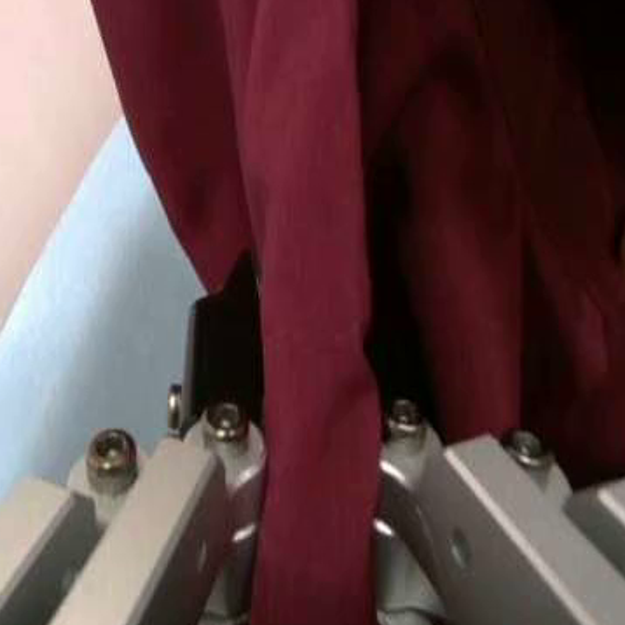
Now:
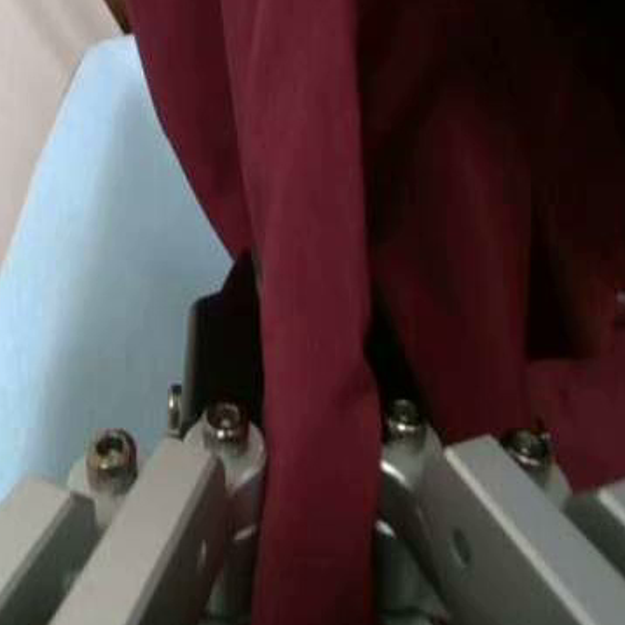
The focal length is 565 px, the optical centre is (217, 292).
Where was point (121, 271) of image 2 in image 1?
[157, 271]
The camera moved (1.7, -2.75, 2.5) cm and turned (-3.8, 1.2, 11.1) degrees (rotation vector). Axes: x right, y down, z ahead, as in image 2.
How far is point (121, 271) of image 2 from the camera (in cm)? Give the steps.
Match in image 1: (157, 271)
Lens distortion: small
With the camera's turn undone = (157, 271) rotated by (3.8, -1.2, -11.1) degrees = (138, 247)
Shift in y = 247 - 271 = -24 px
Pixels from centre = 247 - 292 = -45 px
Depth = (focal length × move down - pixels from centre × move ahead) / shift = (565 × (-2.75) - (-45) × 2.5) / (-24) = (-1553.75 - (-112.5)) / (-24) = -1441.25 / (-24) = 60.1 cm
